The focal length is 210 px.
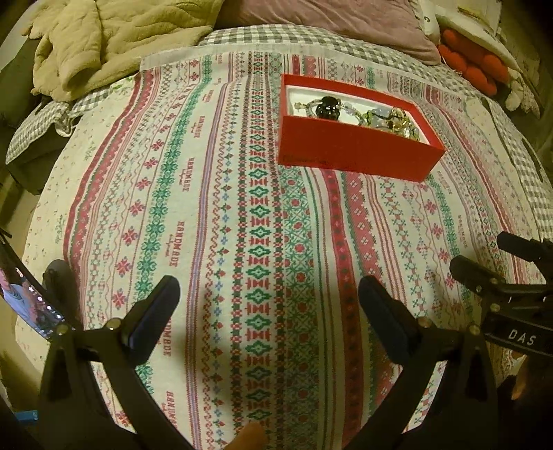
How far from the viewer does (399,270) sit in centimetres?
15.4

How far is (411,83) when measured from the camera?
0.31m

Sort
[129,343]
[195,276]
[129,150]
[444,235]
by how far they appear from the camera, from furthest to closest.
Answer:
1. [129,150]
2. [444,235]
3. [195,276]
4. [129,343]

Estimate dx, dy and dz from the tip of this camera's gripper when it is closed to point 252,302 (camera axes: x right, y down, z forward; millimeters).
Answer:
(-10, 23, 8)

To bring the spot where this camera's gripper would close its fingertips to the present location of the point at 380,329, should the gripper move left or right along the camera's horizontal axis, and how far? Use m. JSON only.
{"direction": "right", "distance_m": 0.051}

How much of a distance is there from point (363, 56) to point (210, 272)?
49.6 cm

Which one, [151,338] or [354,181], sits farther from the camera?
[354,181]

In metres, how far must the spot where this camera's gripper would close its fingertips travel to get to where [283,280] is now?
0.02

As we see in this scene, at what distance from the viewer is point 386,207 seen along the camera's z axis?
0.18 metres

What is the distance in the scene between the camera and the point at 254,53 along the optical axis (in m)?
0.29

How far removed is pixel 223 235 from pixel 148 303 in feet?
0.31

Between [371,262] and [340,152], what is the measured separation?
0.336 feet

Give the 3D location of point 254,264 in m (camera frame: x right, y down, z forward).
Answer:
(-0.009, 0.034, 0.154)

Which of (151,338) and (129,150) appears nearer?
(151,338)

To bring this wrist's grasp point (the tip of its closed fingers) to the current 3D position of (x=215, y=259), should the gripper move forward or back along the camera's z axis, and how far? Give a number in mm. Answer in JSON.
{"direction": "forward", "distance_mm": 26}

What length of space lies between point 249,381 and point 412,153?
23.9cm

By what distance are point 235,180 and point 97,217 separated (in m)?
0.17

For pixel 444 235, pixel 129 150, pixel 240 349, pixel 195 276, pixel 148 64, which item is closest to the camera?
pixel 240 349

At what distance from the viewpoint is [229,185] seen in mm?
185

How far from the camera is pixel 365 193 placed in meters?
0.19

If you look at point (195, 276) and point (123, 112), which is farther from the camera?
point (123, 112)

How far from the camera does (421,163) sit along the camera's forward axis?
0.589 feet

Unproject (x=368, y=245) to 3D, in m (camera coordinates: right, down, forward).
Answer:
(0.087, 0.023, 0.168)

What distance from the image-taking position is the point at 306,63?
0.31 m

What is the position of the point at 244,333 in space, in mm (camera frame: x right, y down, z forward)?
(-16, 76, 126)

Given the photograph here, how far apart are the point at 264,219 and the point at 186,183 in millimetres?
83

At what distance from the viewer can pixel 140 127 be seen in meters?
0.25
